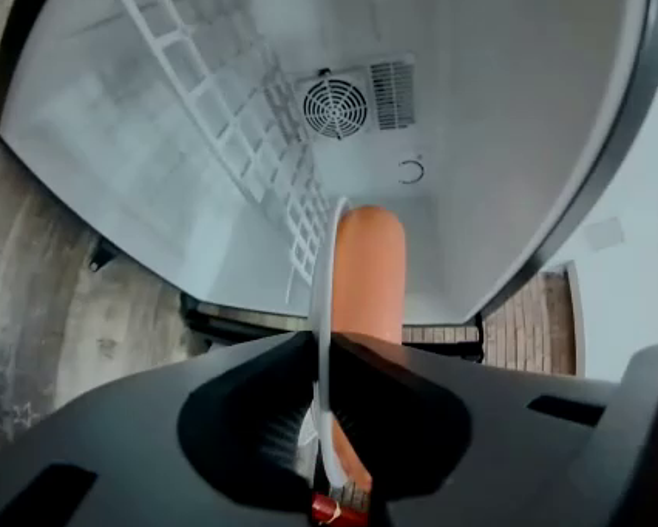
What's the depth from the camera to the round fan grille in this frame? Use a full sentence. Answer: The camera depth at the round fan grille is 25.0 centimeters.
